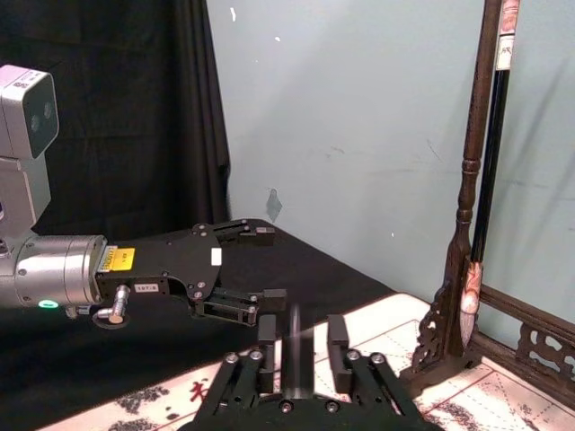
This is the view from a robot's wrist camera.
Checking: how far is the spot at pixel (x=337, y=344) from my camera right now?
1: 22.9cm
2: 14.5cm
2
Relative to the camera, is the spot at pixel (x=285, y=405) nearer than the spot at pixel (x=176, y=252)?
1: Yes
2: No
1
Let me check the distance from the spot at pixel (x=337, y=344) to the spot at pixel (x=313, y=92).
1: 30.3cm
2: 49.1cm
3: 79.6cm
2
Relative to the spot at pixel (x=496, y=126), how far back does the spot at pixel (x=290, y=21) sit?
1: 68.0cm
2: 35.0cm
2
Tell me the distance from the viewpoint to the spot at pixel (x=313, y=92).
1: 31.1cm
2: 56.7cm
2
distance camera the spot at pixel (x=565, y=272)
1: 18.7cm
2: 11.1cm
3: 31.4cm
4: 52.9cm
3
